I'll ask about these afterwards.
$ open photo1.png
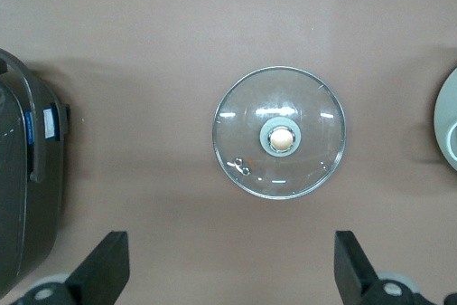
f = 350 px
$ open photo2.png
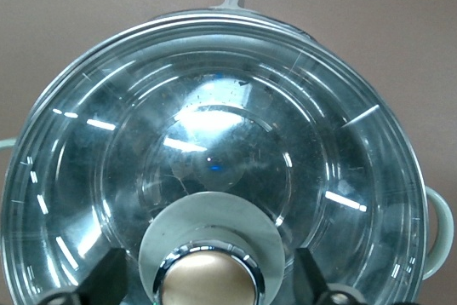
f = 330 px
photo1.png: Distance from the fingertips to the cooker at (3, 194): 17.1 inches.
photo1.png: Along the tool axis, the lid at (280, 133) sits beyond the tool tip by 17.2 inches.
